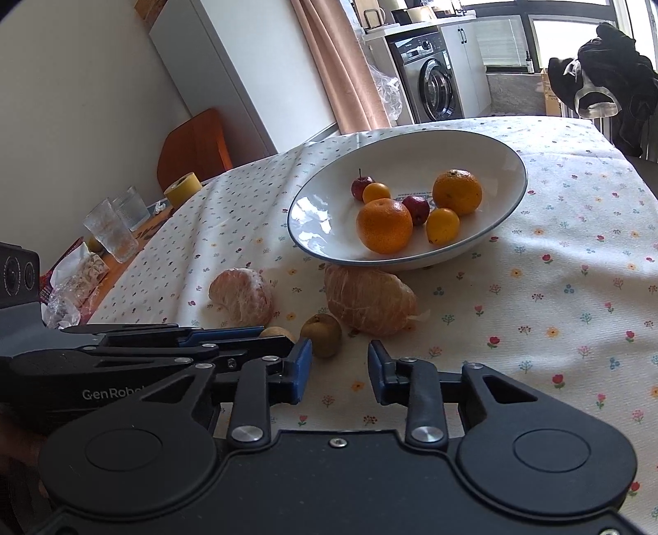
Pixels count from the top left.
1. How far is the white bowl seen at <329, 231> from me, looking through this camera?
Approx. 275 millimetres
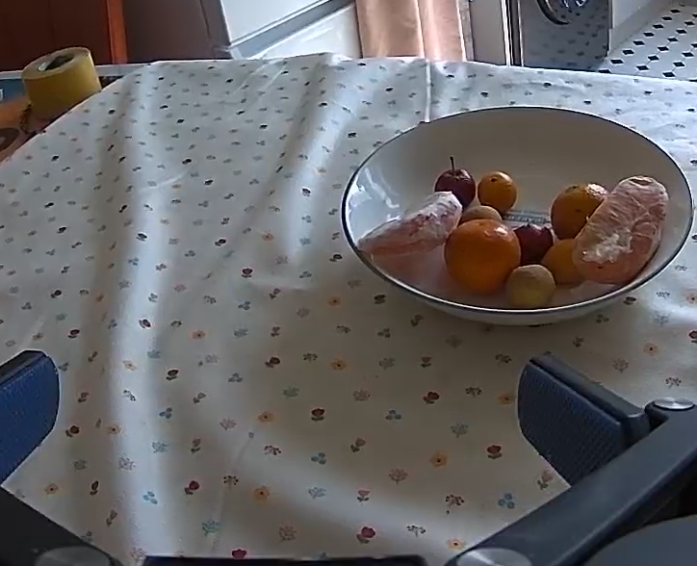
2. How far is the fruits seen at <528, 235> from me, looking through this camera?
Approx. 398 millimetres
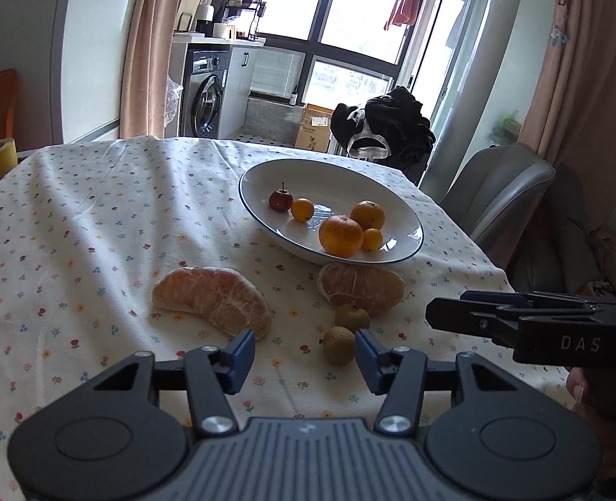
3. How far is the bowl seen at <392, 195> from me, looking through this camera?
Approx. 384 millimetres
